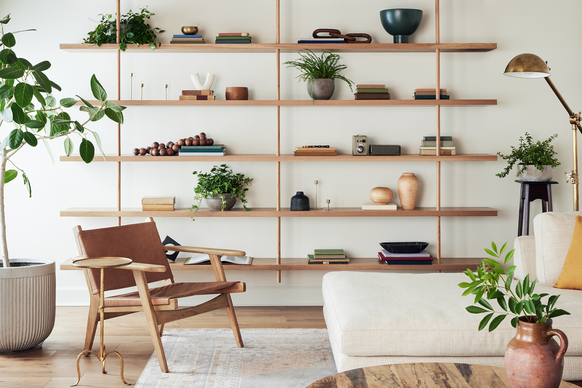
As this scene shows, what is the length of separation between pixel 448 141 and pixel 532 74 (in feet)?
2.84

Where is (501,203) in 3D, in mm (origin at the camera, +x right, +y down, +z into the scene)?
(1649, 75, 3756)

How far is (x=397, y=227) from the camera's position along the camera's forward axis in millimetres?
3771

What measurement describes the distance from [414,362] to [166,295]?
1368mm

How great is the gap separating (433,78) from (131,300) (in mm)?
2697

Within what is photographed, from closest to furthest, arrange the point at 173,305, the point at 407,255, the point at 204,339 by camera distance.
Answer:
the point at 173,305
the point at 204,339
the point at 407,255

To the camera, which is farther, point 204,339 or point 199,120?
point 199,120

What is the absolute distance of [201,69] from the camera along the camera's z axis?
3.68 metres

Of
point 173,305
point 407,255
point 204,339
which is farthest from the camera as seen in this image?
point 407,255

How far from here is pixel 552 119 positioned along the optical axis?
12.2ft

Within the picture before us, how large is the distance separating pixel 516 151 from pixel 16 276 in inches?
133

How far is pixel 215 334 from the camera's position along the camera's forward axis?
306 cm

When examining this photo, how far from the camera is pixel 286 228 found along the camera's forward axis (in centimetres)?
376

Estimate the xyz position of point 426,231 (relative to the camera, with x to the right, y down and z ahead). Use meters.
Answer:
(1.06, 0.29, 3.77)

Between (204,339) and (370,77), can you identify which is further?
(370,77)

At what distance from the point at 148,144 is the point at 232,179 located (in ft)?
2.40

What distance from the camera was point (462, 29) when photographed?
368 centimetres

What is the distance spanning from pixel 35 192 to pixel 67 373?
5.69 ft

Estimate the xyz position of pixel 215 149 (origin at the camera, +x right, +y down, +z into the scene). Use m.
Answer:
(-0.54, -0.32, 3.45)

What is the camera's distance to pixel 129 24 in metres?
3.44

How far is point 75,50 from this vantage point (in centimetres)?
354

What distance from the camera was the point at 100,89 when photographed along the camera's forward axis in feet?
9.62

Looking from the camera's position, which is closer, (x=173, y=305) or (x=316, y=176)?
(x=173, y=305)
